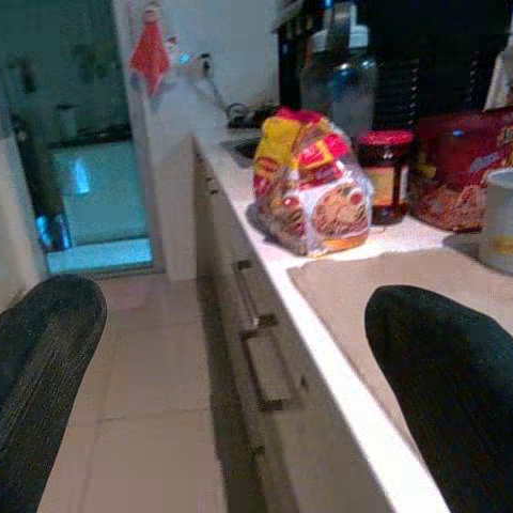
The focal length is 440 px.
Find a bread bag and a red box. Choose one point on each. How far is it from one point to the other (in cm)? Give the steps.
Bread bag: pixel (315, 186), depth ~ 46.5 cm
Red box: pixel (464, 161), depth ~ 47.2 cm
Difference across the image ~ 16.8 cm
Depth difference = 47.2 - 46.5 = 0.7 cm
Total distance = sqrt(difference across the image**2 + depth difference**2) = sqrt(16.8**2 + 0.7**2) = 16.8 cm
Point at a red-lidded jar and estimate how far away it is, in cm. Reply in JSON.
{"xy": [384, 170], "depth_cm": 51.4}
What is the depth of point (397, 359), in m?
0.090
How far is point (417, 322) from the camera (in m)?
0.083
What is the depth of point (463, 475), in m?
0.069
